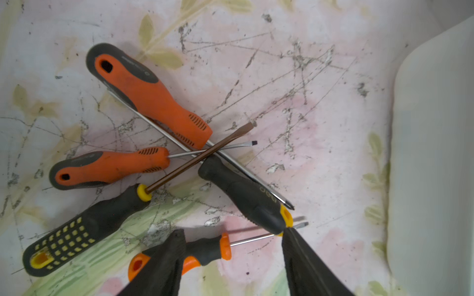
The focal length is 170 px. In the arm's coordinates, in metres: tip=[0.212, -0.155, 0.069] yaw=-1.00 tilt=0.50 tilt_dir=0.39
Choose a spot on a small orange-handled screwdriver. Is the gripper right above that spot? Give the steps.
Small orange-handled screwdriver: at (96, 169)
Going straight down, the gripper lands at: (228, 204)
Offset right in the picture ≈ -0.098 m
Offset up in the picture ≈ 0.034 m
Picture right, in the arm's axes = (cos(yaw), sin(yaw)) = (cos(-1.00), sin(-1.00)) = (0.540, -0.841)
Picture up, in the arm's axes = (-sin(yaw), cos(yaw)) = (0.841, 0.540)
Move = offset right × picture right + offset up × picture up = -0.098 × (0.540, -0.841) + 0.034 × (0.841, 0.540) = (-0.024, 0.101) m
Goal = tip + move = (0.212, -0.155) + (-0.024, 0.101) = (0.188, -0.054) m
Distance to move = √((-0.024)² + 0.101²) = 0.104 m
Lined up (within 0.02 m)? 0.104 ≥ 0.02, so no
